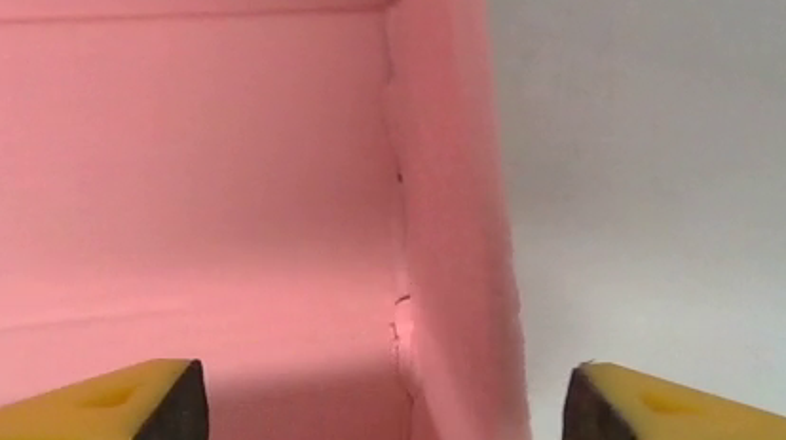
For alignment with the paper box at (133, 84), the direction of travel is left.
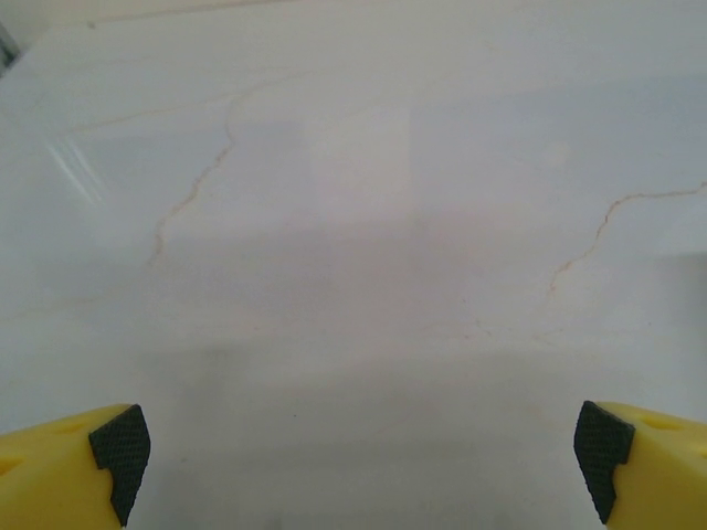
For alignment with the thin crack at (620, 203), the direction of travel is right.
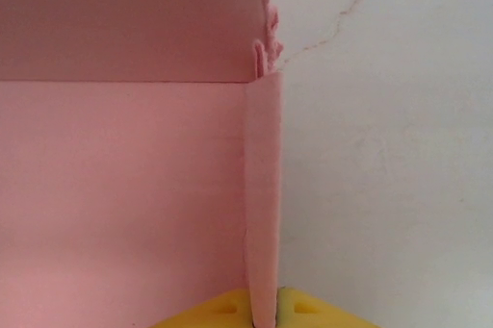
For alignment with the thin crack, the direction of travel is right.
